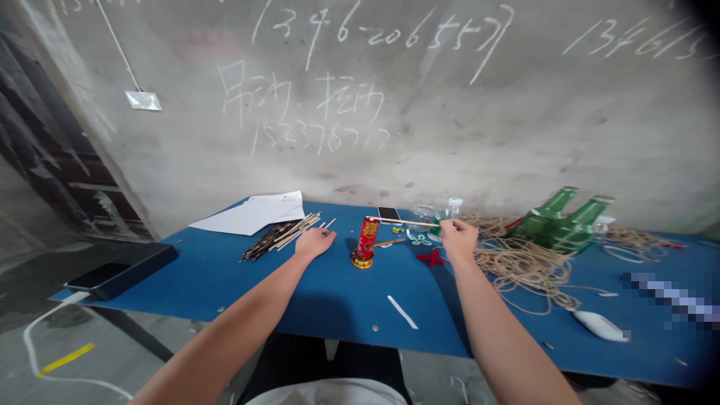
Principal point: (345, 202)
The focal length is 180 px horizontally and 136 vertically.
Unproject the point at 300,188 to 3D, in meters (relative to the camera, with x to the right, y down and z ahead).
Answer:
(-0.213, -0.087, 0.835)

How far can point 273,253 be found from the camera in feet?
1.460

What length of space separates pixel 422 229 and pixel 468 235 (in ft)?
0.834

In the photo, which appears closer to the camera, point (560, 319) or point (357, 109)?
point (560, 319)

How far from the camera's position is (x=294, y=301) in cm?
31.2

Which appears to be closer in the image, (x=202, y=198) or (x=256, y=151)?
(x=256, y=151)

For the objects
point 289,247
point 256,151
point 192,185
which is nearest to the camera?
point 289,247

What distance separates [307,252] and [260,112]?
2.256 ft

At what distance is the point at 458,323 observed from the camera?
1.032 ft

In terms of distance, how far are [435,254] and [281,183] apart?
2.369ft

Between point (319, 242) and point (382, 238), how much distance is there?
21.7 cm

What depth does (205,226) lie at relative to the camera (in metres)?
0.533

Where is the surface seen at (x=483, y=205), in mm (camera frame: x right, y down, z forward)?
(628, 21, 800)

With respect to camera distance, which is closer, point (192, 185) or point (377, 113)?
point (377, 113)

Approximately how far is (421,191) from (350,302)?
63.5 centimetres

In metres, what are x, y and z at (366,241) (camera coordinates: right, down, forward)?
(0.046, 0.115, 0.387)

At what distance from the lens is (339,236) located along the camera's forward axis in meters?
0.544

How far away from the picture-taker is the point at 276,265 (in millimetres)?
405

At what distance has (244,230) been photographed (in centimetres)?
50.8

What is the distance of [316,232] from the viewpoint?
0.452 m

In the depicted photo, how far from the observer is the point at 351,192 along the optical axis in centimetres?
81.2

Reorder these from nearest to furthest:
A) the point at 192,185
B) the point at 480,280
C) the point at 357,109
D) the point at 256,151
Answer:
the point at 480,280, the point at 357,109, the point at 256,151, the point at 192,185

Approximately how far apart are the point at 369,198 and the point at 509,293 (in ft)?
1.889
